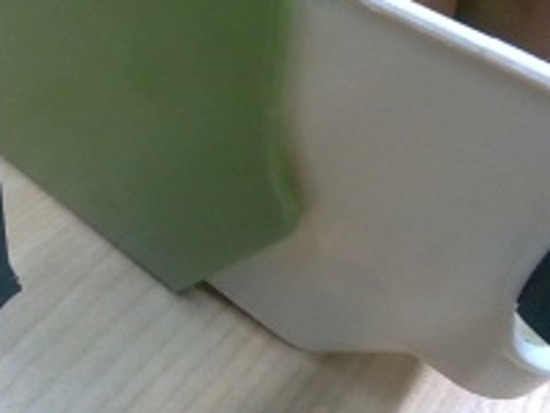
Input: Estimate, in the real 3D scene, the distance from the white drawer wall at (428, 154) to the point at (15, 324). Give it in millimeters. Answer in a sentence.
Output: From the white drawer wall at (428, 154) to the point at (15, 324) it is 130 mm.
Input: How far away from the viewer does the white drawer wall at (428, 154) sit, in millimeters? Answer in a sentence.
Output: The estimated depth of the white drawer wall at (428, 154) from the camera is 83 mm.
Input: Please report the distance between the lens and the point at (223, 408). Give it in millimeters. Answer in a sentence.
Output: The camera is separated from the point at (223, 408) by 160 mm.
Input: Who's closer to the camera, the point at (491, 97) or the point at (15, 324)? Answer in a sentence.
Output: In this photo, of the point at (491, 97) and the point at (15, 324), the one closer to the camera is the point at (491, 97).
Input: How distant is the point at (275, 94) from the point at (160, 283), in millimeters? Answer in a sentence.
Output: From the point at (160, 283) to the point at (275, 94) it is 101 mm.
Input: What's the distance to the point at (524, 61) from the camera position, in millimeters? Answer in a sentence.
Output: Relative to the camera, the point at (524, 61) sits at a depth of 68 mm.
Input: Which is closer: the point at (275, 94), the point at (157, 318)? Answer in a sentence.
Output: Comparing how far the point at (275, 94) and the point at (157, 318) are from the camera, the nearer is the point at (275, 94).
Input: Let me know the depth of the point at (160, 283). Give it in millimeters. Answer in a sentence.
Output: The camera sees the point at (160, 283) at a depth of 178 mm.
